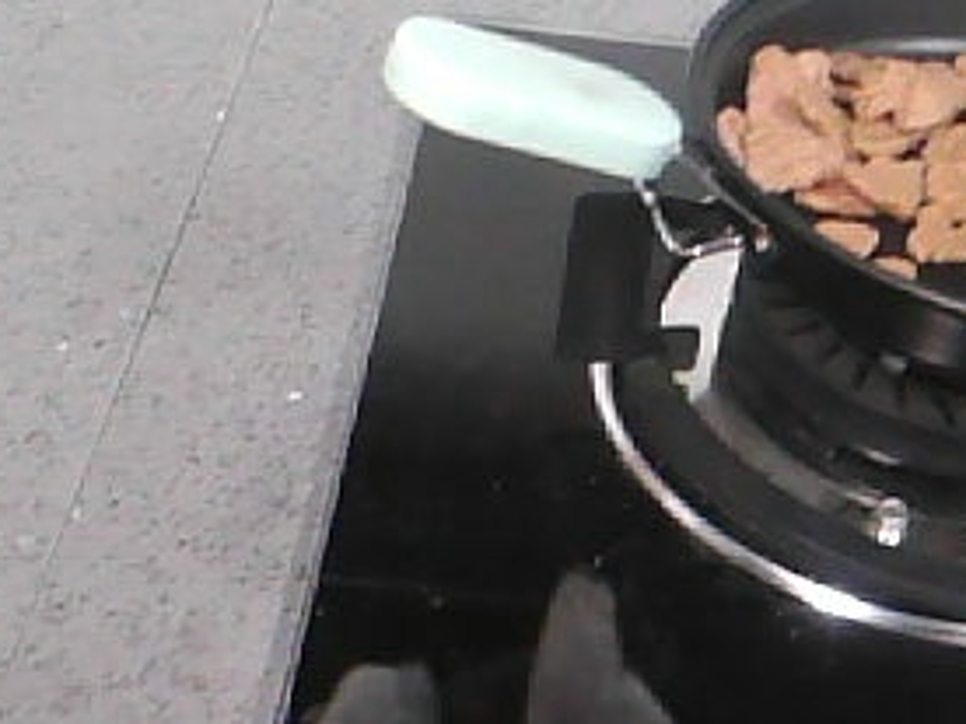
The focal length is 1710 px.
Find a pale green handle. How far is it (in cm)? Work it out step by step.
Position in the image: (491, 89)
Edges: (386, 59), (680, 139)
Size in the image = √((680 − 386)² + (139 − 59)²) = 305 px
Physical size ≈ 6.2 cm
Depth = focal length × physical size ÷ size in the image = 1710 × 6.2 ÷ 305 = 34.8 cm
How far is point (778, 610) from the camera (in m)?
0.390
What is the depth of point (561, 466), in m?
0.422
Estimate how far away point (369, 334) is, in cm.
46.2
